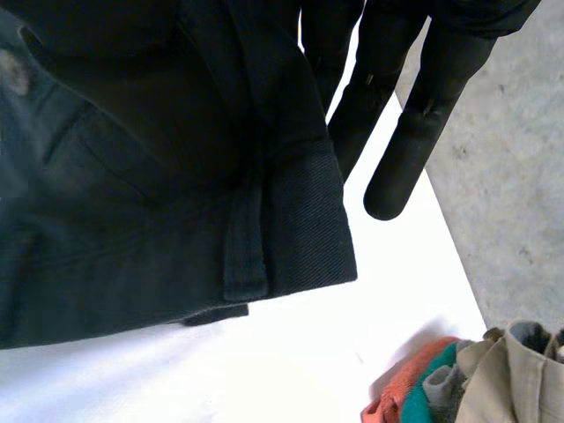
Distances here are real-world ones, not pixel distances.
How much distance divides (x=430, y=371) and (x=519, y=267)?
343 millimetres

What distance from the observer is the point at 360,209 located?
0.480 meters

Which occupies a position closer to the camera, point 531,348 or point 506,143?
point 531,348

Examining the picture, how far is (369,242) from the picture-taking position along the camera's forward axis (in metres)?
0.470

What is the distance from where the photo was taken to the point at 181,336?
0.264 m

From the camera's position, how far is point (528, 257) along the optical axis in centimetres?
59.4

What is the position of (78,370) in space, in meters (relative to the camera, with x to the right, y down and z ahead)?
(-0.125, 0.101, 0.215)

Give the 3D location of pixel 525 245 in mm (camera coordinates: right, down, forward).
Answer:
(427, 64, 594)

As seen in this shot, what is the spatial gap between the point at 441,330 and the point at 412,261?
115 millimetres

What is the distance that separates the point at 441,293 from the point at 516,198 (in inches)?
8.37

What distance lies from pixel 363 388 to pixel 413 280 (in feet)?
0.655

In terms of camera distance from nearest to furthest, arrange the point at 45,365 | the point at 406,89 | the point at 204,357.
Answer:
the point at 45,365 → the point at 204,357 → the point at 406,89

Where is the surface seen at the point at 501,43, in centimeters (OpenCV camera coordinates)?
(37.0, -27.4, 57.0)

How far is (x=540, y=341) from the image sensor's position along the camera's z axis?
35.3 centimetres

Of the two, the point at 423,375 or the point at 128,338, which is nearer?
the point at 128,338

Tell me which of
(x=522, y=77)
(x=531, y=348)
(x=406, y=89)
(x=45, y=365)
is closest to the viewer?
(x=45, y=365)

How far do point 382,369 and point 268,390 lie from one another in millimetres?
174

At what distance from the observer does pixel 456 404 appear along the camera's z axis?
31.4 centimetres

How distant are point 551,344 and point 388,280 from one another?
0.600 ft

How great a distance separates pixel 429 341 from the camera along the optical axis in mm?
497

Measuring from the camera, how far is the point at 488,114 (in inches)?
23.60

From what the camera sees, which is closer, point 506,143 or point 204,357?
point 204,357

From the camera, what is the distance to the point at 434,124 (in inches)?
4.57
